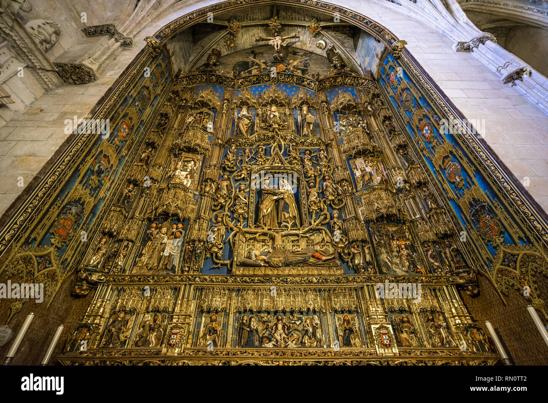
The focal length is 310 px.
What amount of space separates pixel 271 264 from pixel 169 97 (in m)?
7.32

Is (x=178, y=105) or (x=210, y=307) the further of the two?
(x=178, y=105)

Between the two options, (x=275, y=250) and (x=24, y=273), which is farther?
(x=275, y=250)

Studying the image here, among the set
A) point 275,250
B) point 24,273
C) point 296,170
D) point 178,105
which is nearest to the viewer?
point 24,273

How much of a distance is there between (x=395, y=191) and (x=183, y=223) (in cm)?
532

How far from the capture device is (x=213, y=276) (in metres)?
6.10

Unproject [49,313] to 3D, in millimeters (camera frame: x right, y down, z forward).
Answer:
(-3604, 1797, 5012)

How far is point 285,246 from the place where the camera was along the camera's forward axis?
6.88 m

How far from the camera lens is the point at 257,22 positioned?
44.2 feet

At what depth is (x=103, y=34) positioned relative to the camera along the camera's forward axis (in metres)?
8.62

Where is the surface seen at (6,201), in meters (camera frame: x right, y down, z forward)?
(-3.89, 0.00, 4.54)

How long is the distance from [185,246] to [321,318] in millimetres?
3162

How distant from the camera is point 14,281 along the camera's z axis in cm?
449

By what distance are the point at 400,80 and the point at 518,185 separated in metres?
5.71

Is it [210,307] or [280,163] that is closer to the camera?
[210,307]

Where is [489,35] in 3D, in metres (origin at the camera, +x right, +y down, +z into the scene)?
(5.70, -4.39, 8.24)

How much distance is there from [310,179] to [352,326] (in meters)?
4.17

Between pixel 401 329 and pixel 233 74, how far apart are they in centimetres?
1047

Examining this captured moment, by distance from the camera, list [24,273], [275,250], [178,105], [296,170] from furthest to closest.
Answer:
[178,105] > [296,170] > [275,250] > [24,273]

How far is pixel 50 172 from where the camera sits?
5207 mm

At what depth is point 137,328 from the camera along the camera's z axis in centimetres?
540

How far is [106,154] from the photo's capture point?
7031 millimetres

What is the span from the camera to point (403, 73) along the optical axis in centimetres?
941
